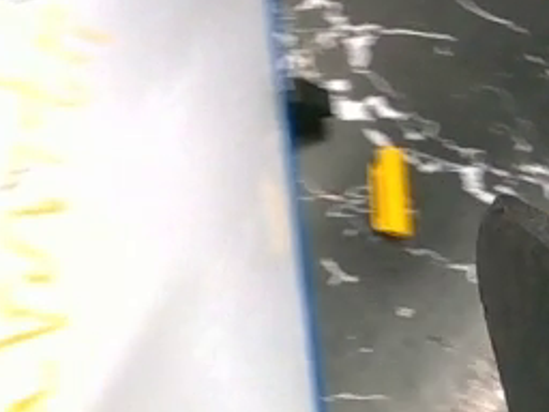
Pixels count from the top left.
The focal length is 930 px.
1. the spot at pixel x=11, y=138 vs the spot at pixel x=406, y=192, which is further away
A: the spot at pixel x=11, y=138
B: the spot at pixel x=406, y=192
B
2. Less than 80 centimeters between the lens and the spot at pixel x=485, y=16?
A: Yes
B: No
A
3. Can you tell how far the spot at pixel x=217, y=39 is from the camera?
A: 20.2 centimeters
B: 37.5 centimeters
B
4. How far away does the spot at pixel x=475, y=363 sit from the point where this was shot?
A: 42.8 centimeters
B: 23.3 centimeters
A
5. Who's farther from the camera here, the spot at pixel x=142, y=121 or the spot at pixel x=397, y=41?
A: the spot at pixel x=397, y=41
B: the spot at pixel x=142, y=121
A
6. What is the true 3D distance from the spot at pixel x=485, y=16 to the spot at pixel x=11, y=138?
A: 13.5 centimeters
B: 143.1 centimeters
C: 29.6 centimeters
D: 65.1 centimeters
C
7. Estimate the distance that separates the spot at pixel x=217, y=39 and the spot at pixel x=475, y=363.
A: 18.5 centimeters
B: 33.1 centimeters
A
